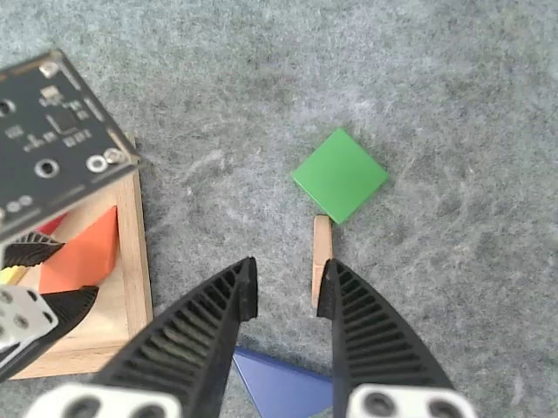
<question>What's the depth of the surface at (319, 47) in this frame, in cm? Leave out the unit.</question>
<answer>21</answer>
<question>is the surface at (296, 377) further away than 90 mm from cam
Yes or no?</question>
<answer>Yes.</answer>
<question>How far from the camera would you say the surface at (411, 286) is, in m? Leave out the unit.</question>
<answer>0.20</answer>
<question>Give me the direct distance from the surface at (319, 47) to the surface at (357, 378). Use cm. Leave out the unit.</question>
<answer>18</answer>
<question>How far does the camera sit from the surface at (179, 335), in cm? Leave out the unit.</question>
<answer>9</answer>
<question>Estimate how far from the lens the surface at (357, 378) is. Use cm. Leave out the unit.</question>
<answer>8</answer>
